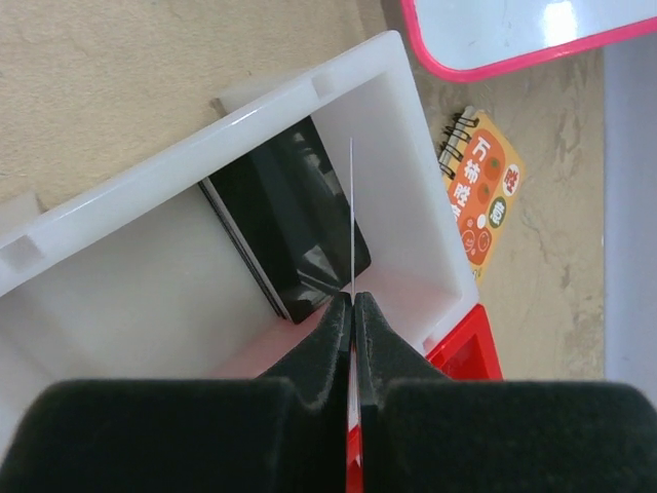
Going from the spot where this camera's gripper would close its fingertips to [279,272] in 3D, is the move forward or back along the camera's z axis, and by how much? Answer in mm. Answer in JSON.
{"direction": "forward", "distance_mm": 59}

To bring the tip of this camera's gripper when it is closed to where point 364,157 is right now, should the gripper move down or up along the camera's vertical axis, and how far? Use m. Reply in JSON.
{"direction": "up", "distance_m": 0.054}

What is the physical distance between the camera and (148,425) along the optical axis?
3.3cm

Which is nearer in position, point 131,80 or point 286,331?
point 131,80

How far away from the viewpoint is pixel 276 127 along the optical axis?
0.128m

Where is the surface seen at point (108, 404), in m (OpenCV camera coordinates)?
(-0.016, 0.012, 0.034)

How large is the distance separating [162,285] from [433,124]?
0.576 ft

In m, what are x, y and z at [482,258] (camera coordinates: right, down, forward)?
(0.107, 0.008, 0.303)

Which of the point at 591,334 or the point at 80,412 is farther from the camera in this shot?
the point at 591,334

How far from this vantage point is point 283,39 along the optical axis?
0.205 m

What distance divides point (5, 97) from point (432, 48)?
0.167m

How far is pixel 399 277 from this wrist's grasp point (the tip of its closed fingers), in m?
0.073

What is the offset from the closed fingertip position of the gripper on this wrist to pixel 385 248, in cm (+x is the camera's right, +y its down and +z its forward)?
(1.9, -1.7, 6.5)

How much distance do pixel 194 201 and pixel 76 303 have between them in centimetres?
6.1

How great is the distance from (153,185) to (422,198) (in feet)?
0.320

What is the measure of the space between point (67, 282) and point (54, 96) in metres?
0.069

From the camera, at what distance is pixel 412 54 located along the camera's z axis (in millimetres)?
241

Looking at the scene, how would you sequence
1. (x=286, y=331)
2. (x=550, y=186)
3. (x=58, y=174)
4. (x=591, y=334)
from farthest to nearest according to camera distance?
1. (x=591, y=334)
2. (x=550, y=186)
3. (x=286, y=331)
4. (x=58, y=174)

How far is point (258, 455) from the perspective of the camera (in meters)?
0.031

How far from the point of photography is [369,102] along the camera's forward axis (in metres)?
0.158

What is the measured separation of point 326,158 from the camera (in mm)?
204

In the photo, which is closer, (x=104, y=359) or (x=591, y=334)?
(x=104, y=359)

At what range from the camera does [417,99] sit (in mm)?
154

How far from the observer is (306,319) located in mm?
222

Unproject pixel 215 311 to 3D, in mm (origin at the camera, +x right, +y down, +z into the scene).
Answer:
(-53, 31, 212)

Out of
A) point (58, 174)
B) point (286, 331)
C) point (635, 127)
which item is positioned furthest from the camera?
point (635, 127)

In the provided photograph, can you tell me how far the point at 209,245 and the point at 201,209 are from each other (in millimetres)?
17
